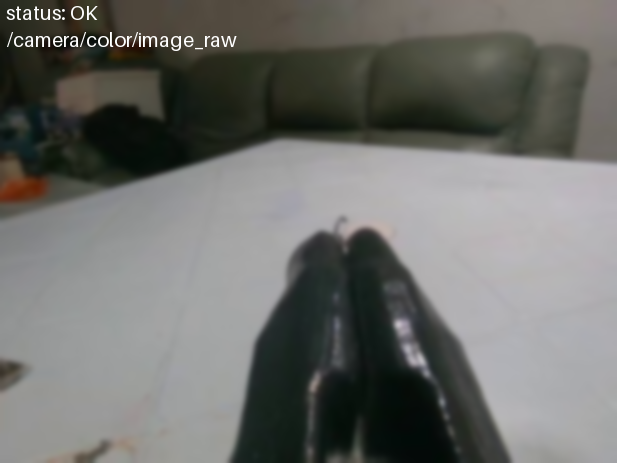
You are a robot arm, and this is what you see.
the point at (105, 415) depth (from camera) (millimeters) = 192
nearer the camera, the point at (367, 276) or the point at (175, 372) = point at (367, 276)
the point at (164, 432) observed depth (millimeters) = 182
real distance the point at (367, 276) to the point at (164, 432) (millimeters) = 159
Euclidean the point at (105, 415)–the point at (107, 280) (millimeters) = 146
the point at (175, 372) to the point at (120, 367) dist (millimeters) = 34
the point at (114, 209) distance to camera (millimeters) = 474
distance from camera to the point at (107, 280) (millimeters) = 314
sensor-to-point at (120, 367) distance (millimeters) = 222
